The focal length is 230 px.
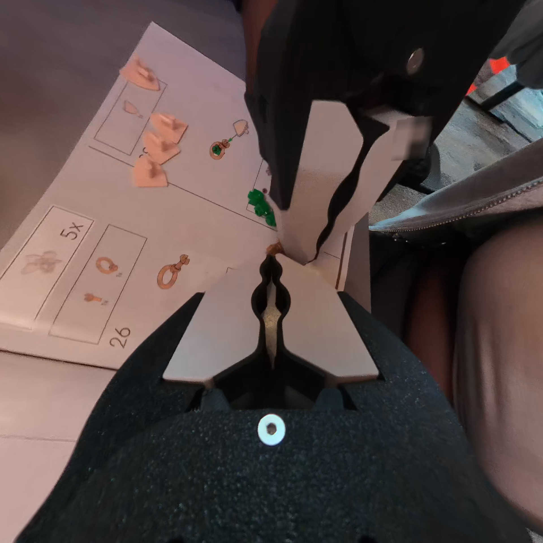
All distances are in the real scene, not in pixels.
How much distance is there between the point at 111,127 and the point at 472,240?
0.32 metres

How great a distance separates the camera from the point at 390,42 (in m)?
0.07

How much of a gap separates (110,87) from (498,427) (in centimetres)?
32.4

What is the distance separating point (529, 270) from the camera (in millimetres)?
164

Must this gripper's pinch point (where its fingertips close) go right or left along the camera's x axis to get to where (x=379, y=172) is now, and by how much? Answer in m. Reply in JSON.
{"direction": "right", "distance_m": 0.051}

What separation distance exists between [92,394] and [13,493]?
0.127 feet

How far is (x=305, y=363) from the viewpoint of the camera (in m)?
0.07

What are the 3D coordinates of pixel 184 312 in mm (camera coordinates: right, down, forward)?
(-33, 16, 86)

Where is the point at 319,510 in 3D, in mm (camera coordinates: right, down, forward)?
(8, 41, 39)

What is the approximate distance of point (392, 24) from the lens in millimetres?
62

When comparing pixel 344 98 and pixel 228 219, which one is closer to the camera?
pixel 344 98

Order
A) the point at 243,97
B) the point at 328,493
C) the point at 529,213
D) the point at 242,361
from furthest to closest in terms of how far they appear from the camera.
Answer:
the point at 529,213
the point at 243,97
the point at 242,361
the point at 328,493

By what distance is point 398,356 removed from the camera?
69mm

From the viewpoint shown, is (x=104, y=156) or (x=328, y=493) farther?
(x=104, y=156)

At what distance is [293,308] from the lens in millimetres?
87

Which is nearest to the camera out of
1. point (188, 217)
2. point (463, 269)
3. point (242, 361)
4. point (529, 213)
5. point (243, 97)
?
point (242, 361)

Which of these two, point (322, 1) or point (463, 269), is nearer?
point (322, 1)

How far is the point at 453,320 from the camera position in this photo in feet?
0.72

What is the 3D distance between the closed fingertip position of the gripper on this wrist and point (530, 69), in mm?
247

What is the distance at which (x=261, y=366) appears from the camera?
0.07 m

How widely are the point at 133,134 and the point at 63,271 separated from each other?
8.1cm

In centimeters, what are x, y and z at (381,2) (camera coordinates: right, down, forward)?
(2.8, -6.8, 5.7)

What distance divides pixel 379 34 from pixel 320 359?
3.65 inches

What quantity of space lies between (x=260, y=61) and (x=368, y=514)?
4.27 inches

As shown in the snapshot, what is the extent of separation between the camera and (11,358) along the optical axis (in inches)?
3.68

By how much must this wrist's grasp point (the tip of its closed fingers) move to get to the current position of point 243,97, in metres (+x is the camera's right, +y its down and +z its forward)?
(-0.020, -0.112, 0.014)

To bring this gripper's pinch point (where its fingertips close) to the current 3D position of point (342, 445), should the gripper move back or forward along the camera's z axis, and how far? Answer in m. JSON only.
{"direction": "back", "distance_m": 0.097}
